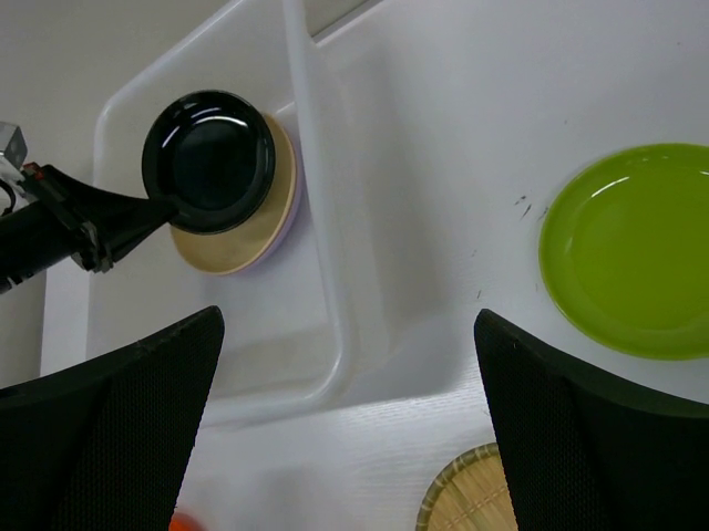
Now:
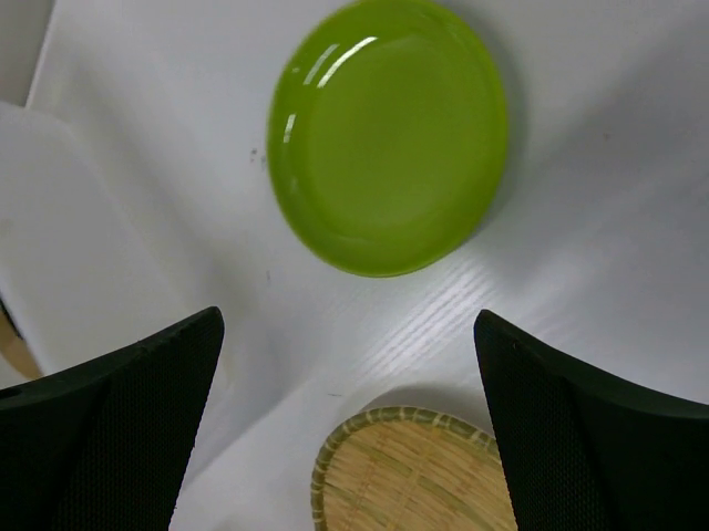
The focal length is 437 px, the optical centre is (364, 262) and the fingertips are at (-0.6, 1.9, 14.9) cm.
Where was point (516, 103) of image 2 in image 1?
out of view
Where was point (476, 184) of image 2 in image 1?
out of view
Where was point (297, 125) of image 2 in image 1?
[598, 198]
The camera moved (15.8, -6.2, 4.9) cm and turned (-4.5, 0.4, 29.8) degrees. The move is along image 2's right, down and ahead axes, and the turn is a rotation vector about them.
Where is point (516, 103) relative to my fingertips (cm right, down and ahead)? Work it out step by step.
Same point in image 1: out of view, so can't triangulate
Depth by eye: about 21.2 cm
Right of the camera: about 7.5 cm
Down from the camera: about -7.8 cm
Offset = (right, down, depth) - fingertips = (7.5, -7.8, 21.2) - (-0.6, 1.9, 14.9) = (8.1, -9.7, 6.3) cm
Between the fingers? no
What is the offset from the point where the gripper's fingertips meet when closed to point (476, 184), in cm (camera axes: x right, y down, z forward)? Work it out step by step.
Same point in image 1: out of view, so can't triangulate
Depth by eye: about 21.9 cm
Right of the camera = (x - centre x) * depth / focal length = (476 - 364) * 21.9 / 437 = 5.6 cm
Down from the camera = (y - centre y) * depth / focal length = (184 - 262) * 21.9 / 437 = -3.9 cm
Offset = (right, down, depth) - fingertips = (5.6, -3.9, 21.9) - (-0.6, 1.9, 14.9) = (6.2, -5.8, 7.0) cm
Between the fingers? no
